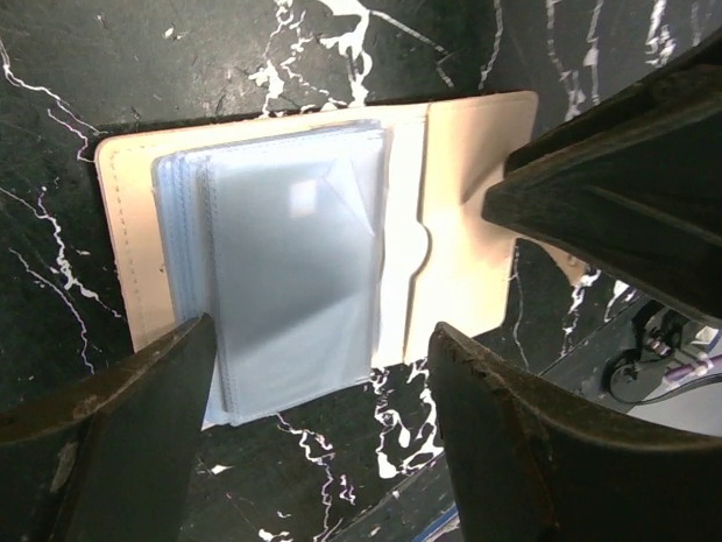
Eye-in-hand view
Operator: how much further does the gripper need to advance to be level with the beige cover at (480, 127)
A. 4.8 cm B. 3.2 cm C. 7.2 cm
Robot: C
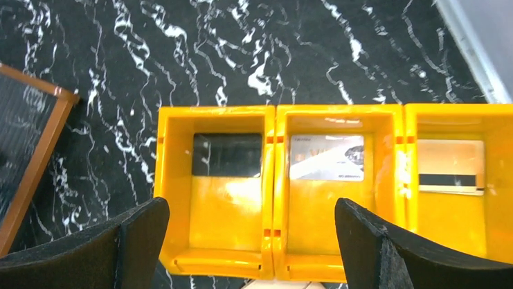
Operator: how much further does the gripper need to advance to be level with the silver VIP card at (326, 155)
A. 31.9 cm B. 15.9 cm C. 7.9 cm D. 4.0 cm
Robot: B
